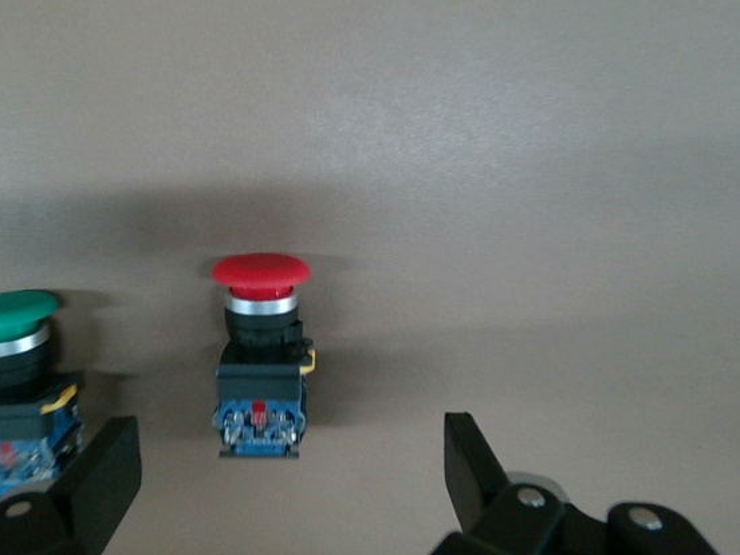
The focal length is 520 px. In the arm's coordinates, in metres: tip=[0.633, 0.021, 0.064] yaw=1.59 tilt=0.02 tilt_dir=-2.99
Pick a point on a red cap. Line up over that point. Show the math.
Red cap: pixel (256, 276)
Where the gripper would land: (297, 379)
Gap right in the picture ≈ -0.014 m
Gap up in the picture ≈ 0.041 m
Picture right, in the arm's axes = (cos(yaw), sin(yaw)) = (cos(1.59), sin(1.59)) = (-0.019, 1.000)
Picture up, in the arm's axes = (-sin(yaw), cos(yaw)) = (-1.000, -0.019)
Move = gap right · picture right + gap up · picture up = -0.014 · (-0.019, 1.000) + 0.041 · (-1.000, -0.019) = (-0.041, -0.015) m
Target = tip + move = (0.633, 0.021) + (-0.041, -0.015) = (0.592, 0.006) m
Length of the move = √((-0.041)² + (-0.015)²) = 0.044 m
Already lined up (within 0.02 m)? 0.044 ≥ 0.02, so no
